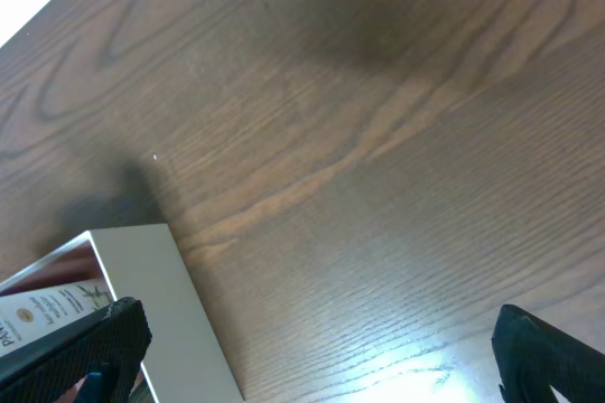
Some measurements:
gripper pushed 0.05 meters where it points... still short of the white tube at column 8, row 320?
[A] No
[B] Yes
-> [B] Yes
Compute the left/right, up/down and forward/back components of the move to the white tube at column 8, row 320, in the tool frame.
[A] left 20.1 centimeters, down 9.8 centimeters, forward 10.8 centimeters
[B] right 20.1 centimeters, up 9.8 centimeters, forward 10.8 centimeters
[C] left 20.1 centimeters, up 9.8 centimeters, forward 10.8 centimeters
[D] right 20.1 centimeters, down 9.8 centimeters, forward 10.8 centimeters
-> [A] left 20.1 centimeters, down 9.8 centimeters, forward 10.8 centimeters
